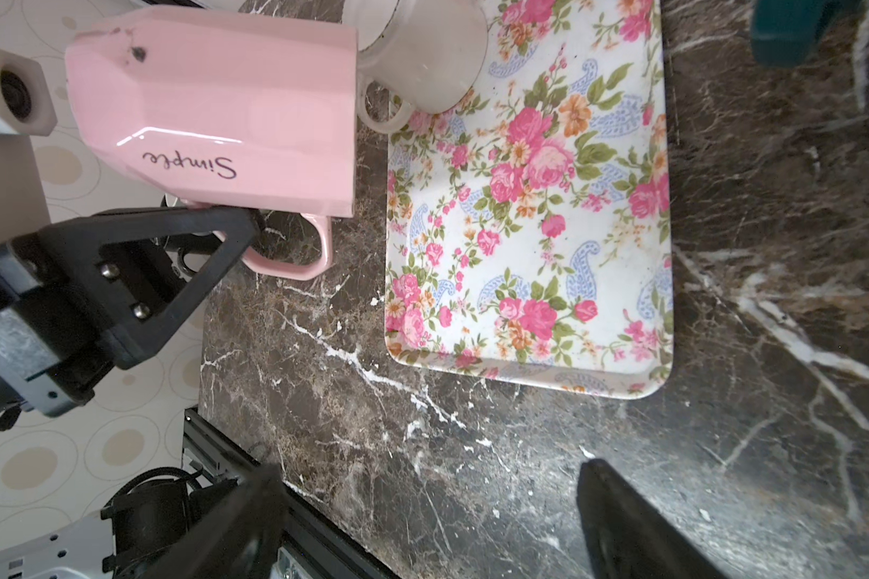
[request] Would carrying the floral tray at <531, 266> to the pink mug at <214, 99> move it farther from the camera or closer to the camera?
[reply] closer
[request] in the frame, does the floral tray at <531, 266> sit left or right of the pink mug at <214, 99>?
[reply] right
[request] Which way along the image's horizontal axis does the white mug at <421, 23> need to go to meet the pink mug at <214, 99>? Reply with left or right.
[reply] left
[request] As seen in the frame, should the pink mug at <214, 99> be carried up or down to reach the floral tray at <531, 266>?
[reply] down
[request] Versus the white mug at <421, 23>, is the pink mug at <214, 99> closer or farther in camera depth?
[reply] closer
[request] Down or up — which way should the gripper shift in the frame to approach the white mug at <421, 23>?
[reply] up
